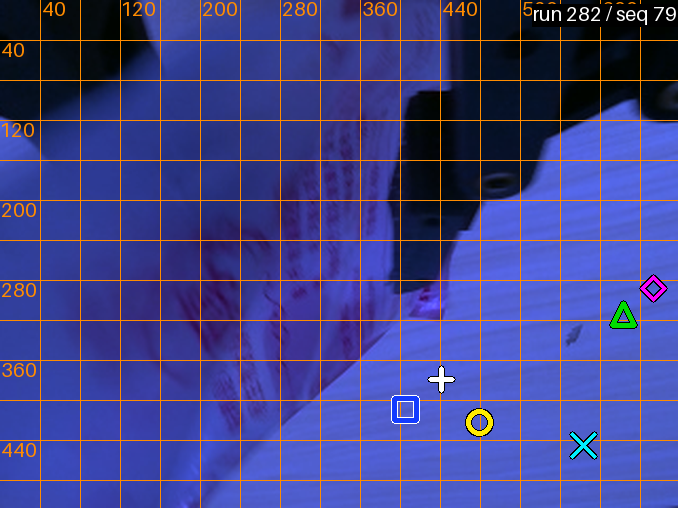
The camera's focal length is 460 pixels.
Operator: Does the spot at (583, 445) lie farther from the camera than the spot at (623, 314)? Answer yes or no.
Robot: yes
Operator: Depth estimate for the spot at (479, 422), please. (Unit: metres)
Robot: 0.287
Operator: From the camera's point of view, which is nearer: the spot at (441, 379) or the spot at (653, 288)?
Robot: spot at (653, 288)
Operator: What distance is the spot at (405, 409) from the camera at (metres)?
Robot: 0.285
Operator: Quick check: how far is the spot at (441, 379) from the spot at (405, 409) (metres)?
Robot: 0.038
